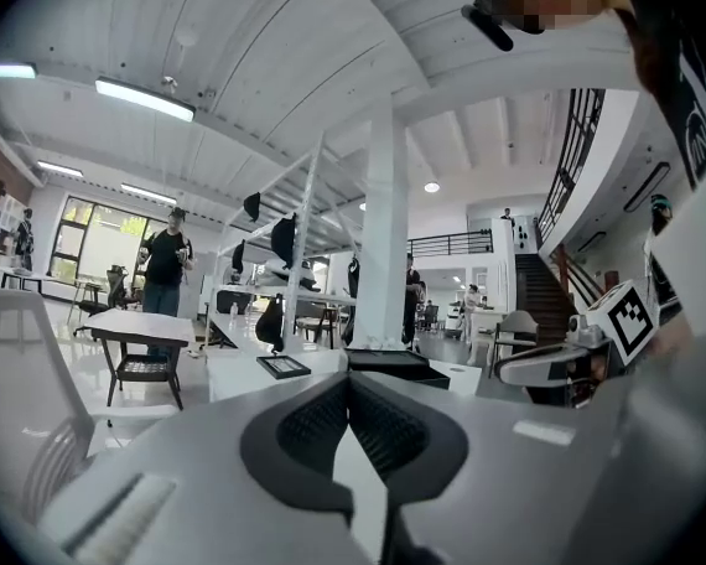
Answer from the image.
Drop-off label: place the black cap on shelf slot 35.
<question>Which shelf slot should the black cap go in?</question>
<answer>Slot 35</answer>
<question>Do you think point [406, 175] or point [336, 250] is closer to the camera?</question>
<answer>Checking point [406, 175] against point [336, 250], the one with less depth is point [406, 175].</answer>
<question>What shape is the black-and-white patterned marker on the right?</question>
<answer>Square</answer>
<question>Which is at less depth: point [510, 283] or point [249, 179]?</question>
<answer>Comparing point [510, 283] with point [249, 179], the nearer to the camera is point [510, 283].</answer>
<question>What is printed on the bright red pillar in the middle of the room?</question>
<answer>The pillar is white, and no print is visible on it.</answer>
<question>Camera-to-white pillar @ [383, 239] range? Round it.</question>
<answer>Seen from the camera, the white pillar @ [383, 239] lies at a depth of 1.1 m.</answer>
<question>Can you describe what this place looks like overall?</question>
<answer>It is a bright, spacious indoor room with a white ceiling, strip lights, a central pillar and a staircase leading to an upper level. Several people are standing around among tables and chairs, and dark caps or similar items hang from a white rack. A dark gripper with textured inner surfaces is in the foreground.</answer>
